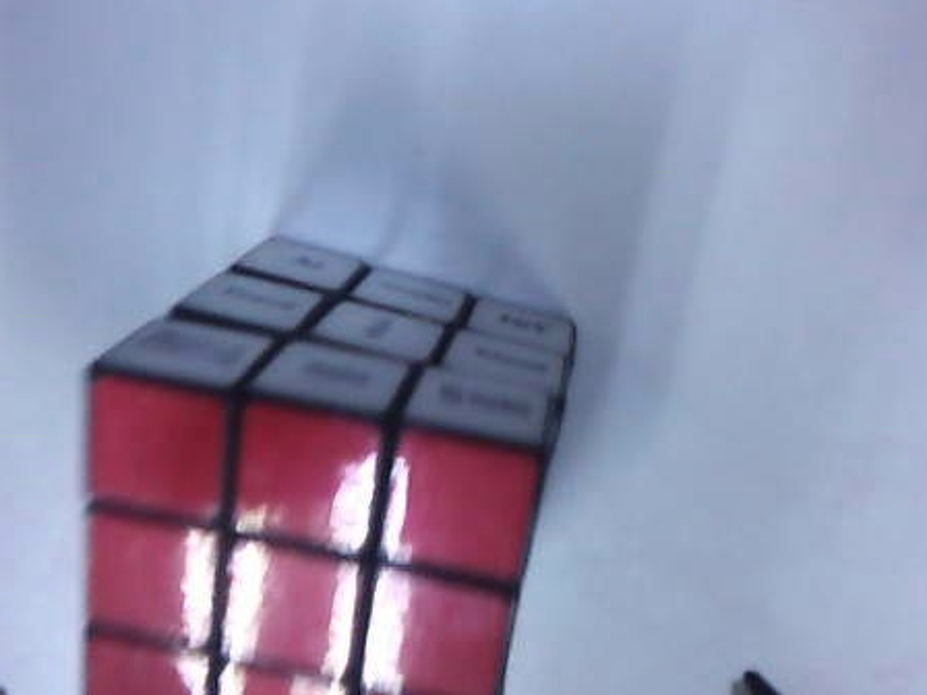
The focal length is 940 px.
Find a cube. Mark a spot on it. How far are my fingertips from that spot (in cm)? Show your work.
Where the fingertips would meet: at (368, 690), depth ≈ 9.6 cm
Cube: at (317, 445), depth ≈ 11.6 cm
Forward = object depth - fingertip depth = 11.6 - 9.6 = 2.0 cm
Right of the fingertips ≈ -0.8 cm
Down from the fingertips ≈ -2.2 cm
Straight-line distance = √(forward² + right² + down²) = √(2.0² + (-0.8)² + (-2.2)²) = 3.1 cm
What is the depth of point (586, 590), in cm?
18.5
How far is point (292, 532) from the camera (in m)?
0.12
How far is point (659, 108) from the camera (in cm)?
15.5
